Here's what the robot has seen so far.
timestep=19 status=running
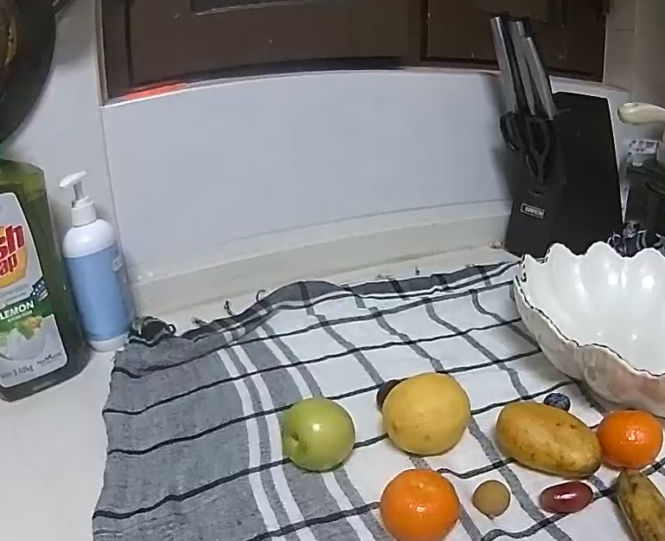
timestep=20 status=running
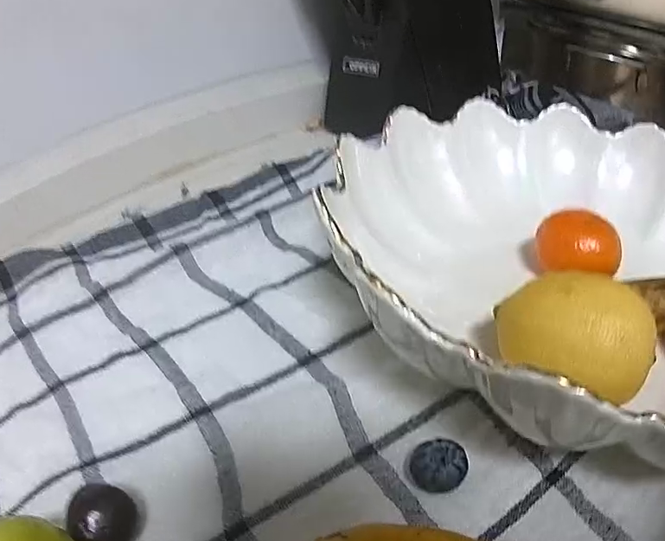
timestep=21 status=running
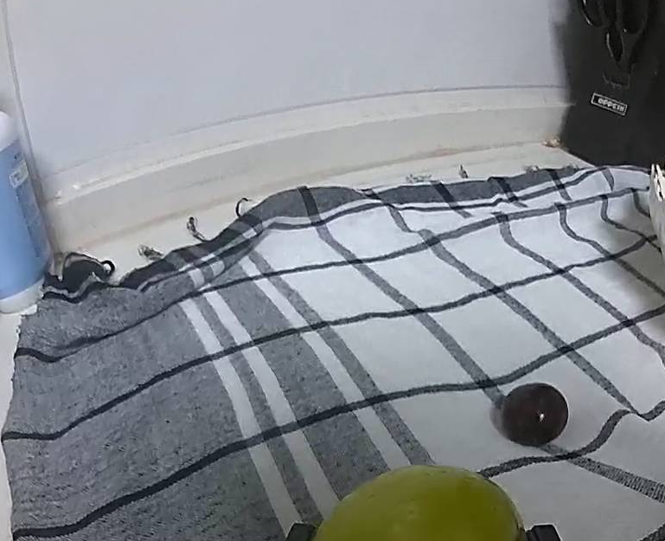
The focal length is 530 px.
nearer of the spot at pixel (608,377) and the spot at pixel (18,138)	the spot at pixel (608,377)
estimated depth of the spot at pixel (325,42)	41.9 centimeters
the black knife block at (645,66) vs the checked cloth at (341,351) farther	the black knife block
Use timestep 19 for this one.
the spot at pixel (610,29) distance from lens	77.8 centimeters
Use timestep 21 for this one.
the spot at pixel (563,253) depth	34.5 centimeters
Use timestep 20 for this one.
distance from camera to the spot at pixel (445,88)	45.7 centimeters
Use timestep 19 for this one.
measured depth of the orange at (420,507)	26.5 centimeters
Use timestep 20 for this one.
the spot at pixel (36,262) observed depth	33.0 centimeters
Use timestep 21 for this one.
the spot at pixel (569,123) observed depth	53.7 centimeters
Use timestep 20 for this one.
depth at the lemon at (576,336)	16.8 centimeters
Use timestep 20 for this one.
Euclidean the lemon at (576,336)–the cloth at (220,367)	15.6 centimeters
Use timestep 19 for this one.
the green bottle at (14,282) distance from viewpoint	43.6 centimeters
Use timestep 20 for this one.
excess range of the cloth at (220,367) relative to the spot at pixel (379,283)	8.1 centimeters
